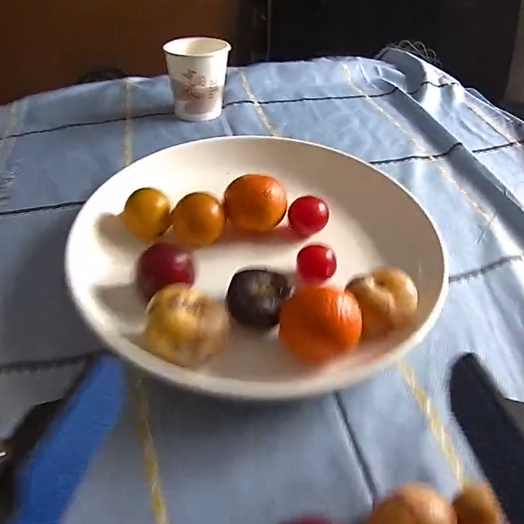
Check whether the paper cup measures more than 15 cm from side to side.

no

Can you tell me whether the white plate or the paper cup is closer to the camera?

the white plate

